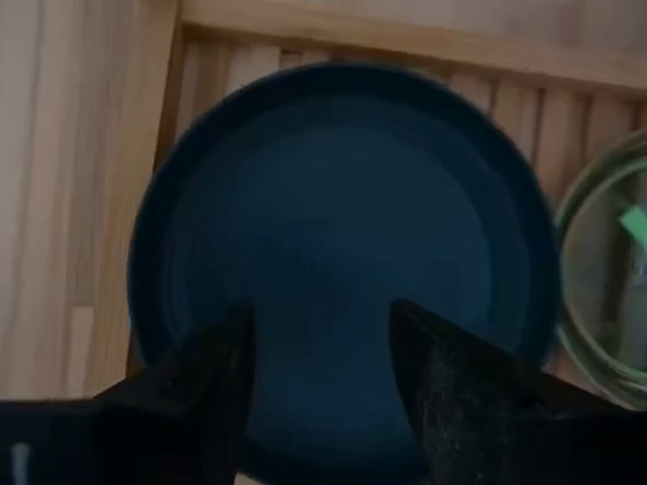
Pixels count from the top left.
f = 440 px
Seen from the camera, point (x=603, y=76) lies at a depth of 241 mm.
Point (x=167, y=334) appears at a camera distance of 196 mm.
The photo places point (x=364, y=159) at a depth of 221 mm.
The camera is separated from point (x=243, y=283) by 212 mm.
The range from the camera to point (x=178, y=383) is 63 mm.
